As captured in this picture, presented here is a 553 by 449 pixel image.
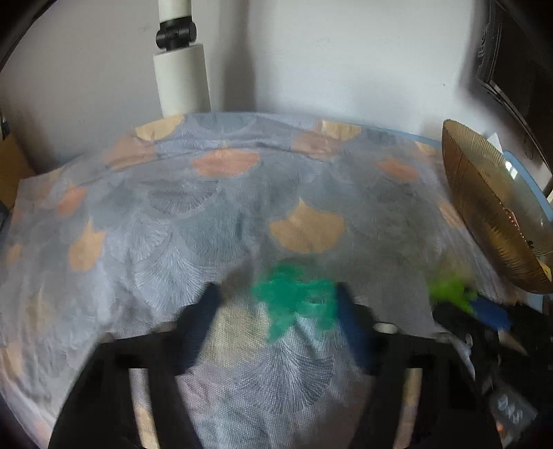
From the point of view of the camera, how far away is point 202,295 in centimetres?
11.1

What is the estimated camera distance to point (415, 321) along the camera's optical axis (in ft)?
0.370

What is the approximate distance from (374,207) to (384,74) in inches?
8.22

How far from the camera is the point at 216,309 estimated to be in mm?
114

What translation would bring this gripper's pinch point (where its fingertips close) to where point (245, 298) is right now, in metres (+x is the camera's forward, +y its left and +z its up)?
(-0.008, 0.017, -0.006)

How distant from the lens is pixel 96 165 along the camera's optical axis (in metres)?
0.159

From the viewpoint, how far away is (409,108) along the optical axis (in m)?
0.246

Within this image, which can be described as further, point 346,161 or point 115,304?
point 346,161

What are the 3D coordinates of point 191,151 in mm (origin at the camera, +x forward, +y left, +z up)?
(169, 73, 71)

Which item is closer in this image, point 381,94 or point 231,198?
point 231,198

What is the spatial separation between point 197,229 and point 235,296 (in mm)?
51

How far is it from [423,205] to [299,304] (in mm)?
163

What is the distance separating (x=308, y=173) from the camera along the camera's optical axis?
18.5cm

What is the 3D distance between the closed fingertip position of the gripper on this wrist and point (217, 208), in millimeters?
65

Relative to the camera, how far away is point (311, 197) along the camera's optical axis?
0.172 metres

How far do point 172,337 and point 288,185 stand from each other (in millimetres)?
140

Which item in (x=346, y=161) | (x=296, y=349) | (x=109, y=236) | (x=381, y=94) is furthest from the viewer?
(x=381, y=94)

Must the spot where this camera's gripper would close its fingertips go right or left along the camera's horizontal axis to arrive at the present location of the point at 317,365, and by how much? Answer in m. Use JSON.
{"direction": "right", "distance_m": 0.025}

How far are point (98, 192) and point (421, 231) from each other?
11.90 inches

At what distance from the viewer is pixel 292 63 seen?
197 millimetres

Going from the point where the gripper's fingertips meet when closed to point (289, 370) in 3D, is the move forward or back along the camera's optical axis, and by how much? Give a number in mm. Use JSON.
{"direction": "back", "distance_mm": 32}

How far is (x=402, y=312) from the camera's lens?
118 millimetres

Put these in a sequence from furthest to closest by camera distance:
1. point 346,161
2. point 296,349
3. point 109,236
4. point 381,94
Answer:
point 381,94 → point 346,161 → point 109,236 → point 296,349

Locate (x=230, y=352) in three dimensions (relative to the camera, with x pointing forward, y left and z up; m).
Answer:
(0.103, 0.024, -0.068)

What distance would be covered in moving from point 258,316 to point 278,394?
1.90 inches

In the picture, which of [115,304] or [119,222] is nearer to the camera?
[115,304]

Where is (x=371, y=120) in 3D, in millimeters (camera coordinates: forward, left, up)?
(268, -149, 168)
